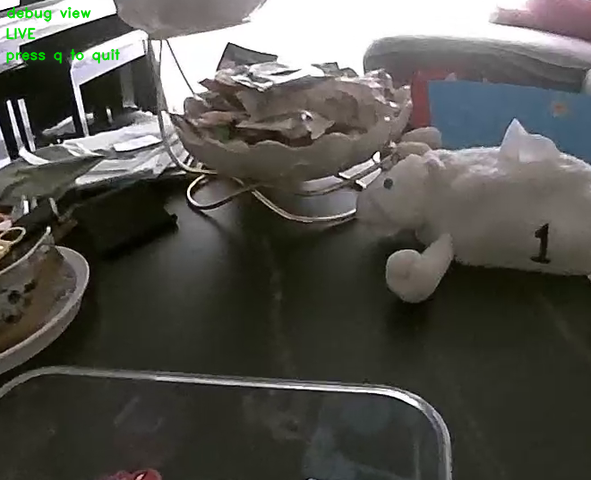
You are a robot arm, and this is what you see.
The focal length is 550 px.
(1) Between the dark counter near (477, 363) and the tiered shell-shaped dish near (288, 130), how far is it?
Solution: Between the tiered shell-shaped dish near (288, 130) and the dark counter near (477, 363), the distance is 30 centimeters.
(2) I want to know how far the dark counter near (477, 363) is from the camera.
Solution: The z-distance from the camera to the dark counter near (477, 363) is 40 centimeters.
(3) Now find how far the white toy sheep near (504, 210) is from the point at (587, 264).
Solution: The point at (587, 264) and the white toy sheep near (504, 210) sit about 10 centimeters from each other.
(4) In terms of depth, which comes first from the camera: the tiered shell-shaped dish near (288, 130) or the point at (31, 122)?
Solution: Between the tiered shell-shaped dish near (288, 130) and the point at (31, 122), the lens is nearest to the tiered shell-shaped dish near (288, 130).
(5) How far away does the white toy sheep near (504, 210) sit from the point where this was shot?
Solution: The range from the camera to the white toy sheep near (504, 210) is 49 centimeters.
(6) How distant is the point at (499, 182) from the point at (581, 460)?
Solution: The straight-line distance between the point at (581, 460) and the point at (499, 182) is 27 centimeters.
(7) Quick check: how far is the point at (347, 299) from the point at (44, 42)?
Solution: The distance from the point at (347, 299) to the point at (44, 42) is 195 centimeters.
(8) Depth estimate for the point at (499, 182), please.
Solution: Seen from the camera, the point at (499, 182) lies at a depth of 49 centimeters.
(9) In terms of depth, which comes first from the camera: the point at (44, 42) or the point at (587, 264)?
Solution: Of the point at (587, 264) and the point at (44, 42), the one nearer the lens is the point at (587, 264).
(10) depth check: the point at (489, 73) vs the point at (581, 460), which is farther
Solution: Comparing the point at (581, 460) and the point at (489, 73), the more distant object is the point at (489, 73).
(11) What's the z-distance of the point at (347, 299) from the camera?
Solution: From the viewpoint of this photo, the point at (347, 299) is 48 centimeters away.
